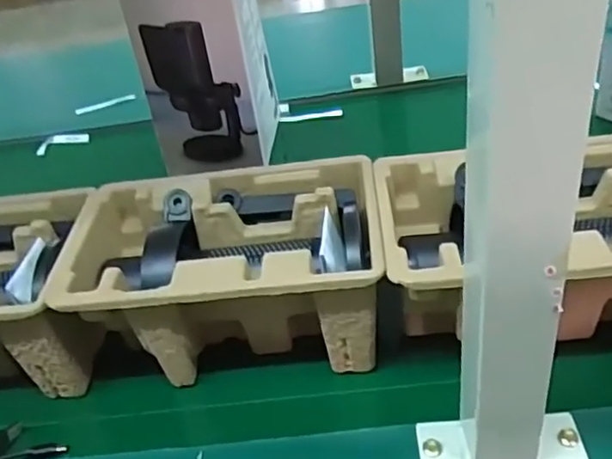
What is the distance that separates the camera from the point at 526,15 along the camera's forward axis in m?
0.228

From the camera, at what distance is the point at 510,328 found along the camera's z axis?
0.303 meters

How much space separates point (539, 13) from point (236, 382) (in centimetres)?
35.4

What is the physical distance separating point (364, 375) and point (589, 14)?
328 millimetres

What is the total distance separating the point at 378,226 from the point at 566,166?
0.186 m

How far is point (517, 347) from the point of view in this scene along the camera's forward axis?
0.311 m

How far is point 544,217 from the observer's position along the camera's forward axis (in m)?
0.263

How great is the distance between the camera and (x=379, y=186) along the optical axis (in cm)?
45.6

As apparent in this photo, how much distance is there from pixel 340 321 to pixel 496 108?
20.6 cm

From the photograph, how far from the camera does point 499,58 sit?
24.4cm

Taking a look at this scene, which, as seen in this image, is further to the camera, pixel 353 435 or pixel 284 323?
pixel 284 323

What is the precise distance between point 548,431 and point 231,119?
42.9 centimetres

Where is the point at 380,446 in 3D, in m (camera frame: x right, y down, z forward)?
(0.048, 0.141, 0.402)

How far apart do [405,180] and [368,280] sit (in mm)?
128

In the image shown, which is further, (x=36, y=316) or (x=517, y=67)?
(x=36, y=316)

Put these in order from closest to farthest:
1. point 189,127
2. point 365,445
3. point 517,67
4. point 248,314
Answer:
point 517,67 → point 365,445 → point 248,314 → point 189,127

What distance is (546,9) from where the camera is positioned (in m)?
0.222

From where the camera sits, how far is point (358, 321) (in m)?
0.419

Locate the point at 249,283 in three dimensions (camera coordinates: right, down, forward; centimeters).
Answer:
(-3.6, 3.5, 39.8)

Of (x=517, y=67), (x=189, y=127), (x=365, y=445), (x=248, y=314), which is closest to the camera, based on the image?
(x=517, y=67)

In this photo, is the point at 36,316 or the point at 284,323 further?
the point at 284,323

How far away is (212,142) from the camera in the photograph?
0.691m

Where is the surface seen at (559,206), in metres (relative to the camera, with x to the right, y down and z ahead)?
(0.106, -0.009, 0.257)
